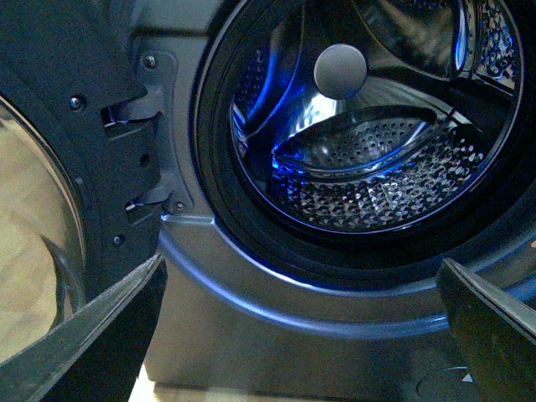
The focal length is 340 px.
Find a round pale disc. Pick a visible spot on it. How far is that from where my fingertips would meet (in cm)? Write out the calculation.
Where the fingertips would meet: pixel (301, 266), depth ~ 10.2 cm
Round pale disc: pixel (340, 71), depth ~ 71.4 cm
Ahead = object depth - fingertip depth = 71.4 - 10.2 = 61.2 cm
Right of the fingertips ~ 14.6 cm
Down from the fingertips ~ -30.6 cm
Total distance = sqrt(ahead**2 + right**2 + down**2) = sqrt(61.2**2 + 14.6**2 + (-30.6)**2) = 70.0 cm
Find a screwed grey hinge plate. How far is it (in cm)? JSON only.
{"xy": [167, 151], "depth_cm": 33.2}
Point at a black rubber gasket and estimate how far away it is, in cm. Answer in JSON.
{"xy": [216, 167], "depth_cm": 35.0}
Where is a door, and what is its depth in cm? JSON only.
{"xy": [50, 192], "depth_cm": 22.5}
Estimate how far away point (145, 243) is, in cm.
34.3
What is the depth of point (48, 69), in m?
0.21
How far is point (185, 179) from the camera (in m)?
0.35
